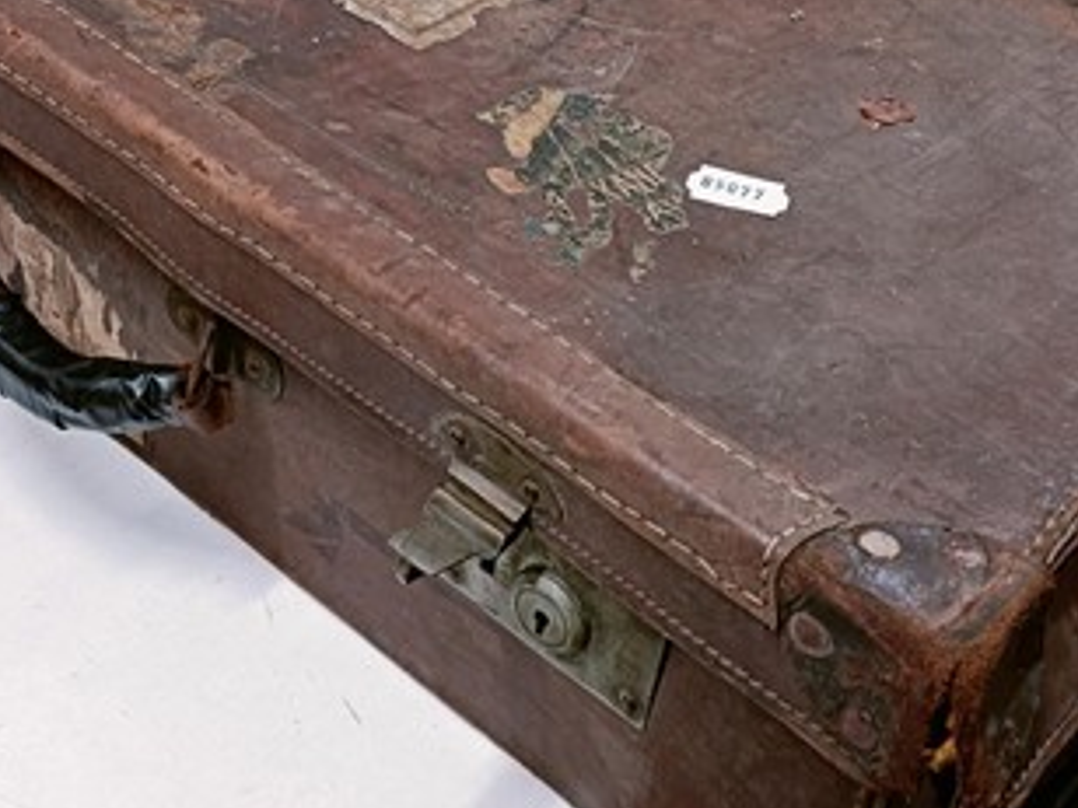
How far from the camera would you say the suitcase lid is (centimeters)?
roughly 92.1 centimetres
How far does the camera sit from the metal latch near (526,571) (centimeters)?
roughly 83.5 centimetres
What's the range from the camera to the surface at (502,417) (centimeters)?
roughly 80.9 centimetres
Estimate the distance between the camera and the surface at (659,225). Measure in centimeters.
roughly 85.5 centimetres
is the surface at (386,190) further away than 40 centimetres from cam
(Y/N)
Y
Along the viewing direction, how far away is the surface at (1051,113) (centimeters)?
roughly 90.2 centimetres
